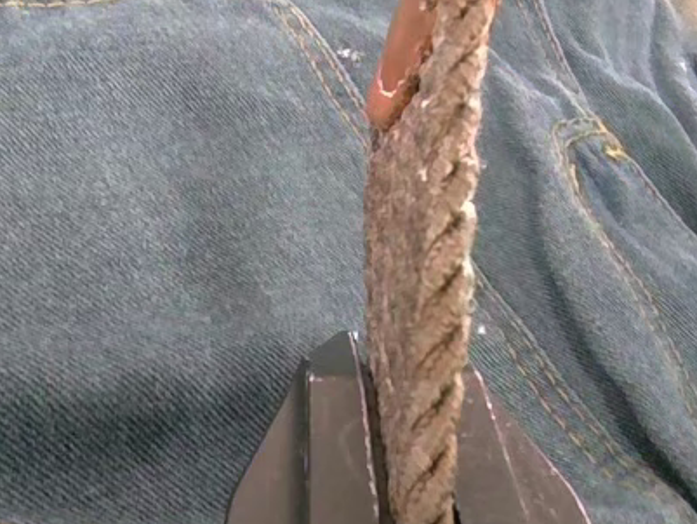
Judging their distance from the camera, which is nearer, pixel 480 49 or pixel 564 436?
pixel 480 49

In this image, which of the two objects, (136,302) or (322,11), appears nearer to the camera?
(136,302)

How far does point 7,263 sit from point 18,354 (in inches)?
0.76

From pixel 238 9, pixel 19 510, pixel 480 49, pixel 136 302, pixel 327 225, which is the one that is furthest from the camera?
pixel 238 9

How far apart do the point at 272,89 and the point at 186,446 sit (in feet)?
0.325

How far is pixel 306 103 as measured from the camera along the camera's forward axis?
180 mm

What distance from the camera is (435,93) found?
0.066m

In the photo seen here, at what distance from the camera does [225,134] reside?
0.532 feet

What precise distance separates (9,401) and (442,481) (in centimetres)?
7.8

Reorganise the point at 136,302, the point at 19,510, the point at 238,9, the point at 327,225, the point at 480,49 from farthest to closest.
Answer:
the point at 238,9
the point at 327,225
the point at 136,302
the point at 19,510
the point at 480,49

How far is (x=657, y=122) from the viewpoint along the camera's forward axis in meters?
0.240

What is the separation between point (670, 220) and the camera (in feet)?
0.678

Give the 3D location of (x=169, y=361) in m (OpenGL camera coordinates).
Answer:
(-0.032, -0.018, -0.122)

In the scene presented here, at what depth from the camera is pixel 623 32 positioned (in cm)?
27.0

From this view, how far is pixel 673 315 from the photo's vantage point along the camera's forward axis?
0.179 metres

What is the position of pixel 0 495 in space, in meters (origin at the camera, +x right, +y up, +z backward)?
(-0.052, -0.035, -0.097)

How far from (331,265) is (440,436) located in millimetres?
92

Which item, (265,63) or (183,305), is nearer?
(183,305)

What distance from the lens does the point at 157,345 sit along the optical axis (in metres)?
0.123

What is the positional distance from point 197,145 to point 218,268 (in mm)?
35

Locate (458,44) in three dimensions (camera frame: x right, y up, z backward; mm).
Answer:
(10, 20, -66)

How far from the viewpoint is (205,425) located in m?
0.118

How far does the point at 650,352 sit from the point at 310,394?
4.80 inches
